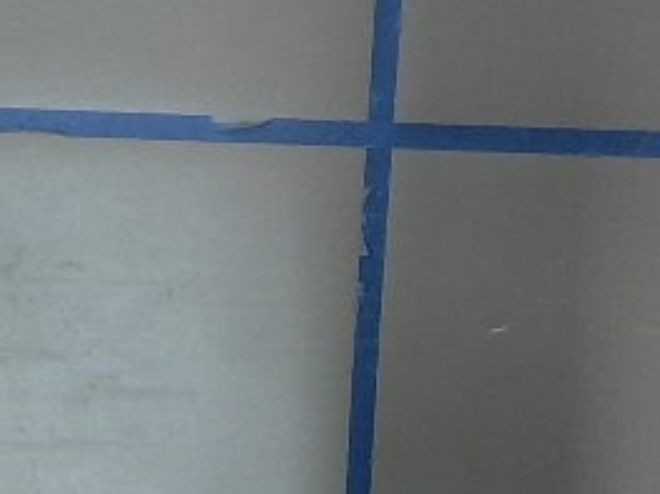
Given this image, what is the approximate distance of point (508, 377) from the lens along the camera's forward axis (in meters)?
0.466

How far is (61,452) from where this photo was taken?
18.35 inches

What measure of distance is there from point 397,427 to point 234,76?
0.497ft

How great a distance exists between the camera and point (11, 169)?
450mm

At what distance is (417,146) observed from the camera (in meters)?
0.453

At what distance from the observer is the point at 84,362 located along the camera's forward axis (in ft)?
1.512

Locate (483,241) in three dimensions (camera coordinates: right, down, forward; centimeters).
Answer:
(5.9, -0.2, 45.8)

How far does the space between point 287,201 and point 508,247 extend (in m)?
0.087

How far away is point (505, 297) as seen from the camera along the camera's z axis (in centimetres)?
46.2

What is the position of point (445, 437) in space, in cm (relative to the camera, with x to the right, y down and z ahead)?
(4.6, 7.6, 46.9)

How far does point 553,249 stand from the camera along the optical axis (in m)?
0.460

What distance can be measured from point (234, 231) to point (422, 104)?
0.283 feet

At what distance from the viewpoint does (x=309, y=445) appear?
18.43 inches

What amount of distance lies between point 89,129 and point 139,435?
0.403 feet

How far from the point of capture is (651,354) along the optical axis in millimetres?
466

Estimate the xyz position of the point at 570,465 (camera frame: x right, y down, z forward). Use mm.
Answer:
(96, 88, 472)

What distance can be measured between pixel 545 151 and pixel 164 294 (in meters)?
0.156

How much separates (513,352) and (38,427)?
0.629 feet
